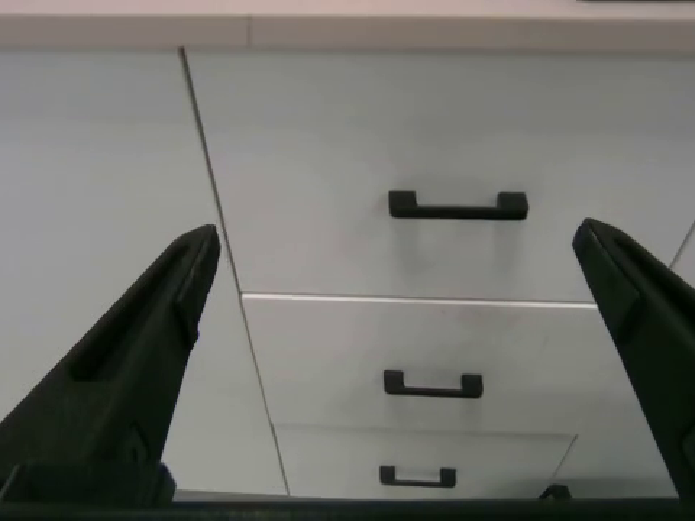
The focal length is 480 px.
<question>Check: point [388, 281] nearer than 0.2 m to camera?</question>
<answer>no</answer>
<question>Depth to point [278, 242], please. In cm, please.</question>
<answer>36.3 cm</answer>
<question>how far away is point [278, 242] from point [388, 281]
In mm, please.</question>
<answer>93 mm</answer>
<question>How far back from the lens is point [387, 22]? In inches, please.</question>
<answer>10.0 in</answer>
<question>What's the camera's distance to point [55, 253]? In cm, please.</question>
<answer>38.6 cm</answer>
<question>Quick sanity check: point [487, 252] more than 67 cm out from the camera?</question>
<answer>no</answer>
